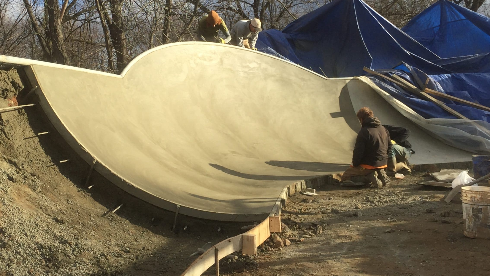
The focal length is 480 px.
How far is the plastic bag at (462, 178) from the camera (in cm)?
572.7
